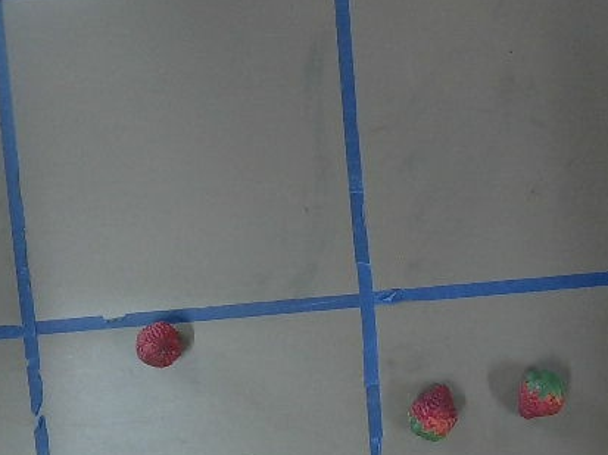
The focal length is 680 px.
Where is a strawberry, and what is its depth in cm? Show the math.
Location: (542, 390)
Endpoints: (518, 394), (564, 394)
Size in pixels = 564 − 518 = 46 px
Real size ≈ 3.0 cm
Distance from the camera = focal length × real size ÷ size in pixels = 680 × 3.0 ÷ 46 = 44.3 cm
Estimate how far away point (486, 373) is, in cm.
49.4
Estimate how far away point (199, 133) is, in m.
0.48
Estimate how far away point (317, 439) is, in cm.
49.8
